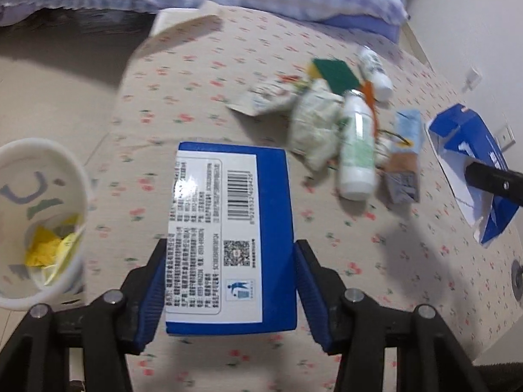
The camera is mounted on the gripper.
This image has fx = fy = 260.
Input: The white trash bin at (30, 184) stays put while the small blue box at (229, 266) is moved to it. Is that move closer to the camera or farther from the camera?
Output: farther
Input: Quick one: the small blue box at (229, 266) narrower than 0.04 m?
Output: no
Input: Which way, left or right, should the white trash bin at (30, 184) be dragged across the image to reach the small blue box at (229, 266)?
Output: right
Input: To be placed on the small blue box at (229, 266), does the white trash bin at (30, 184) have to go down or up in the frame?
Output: down
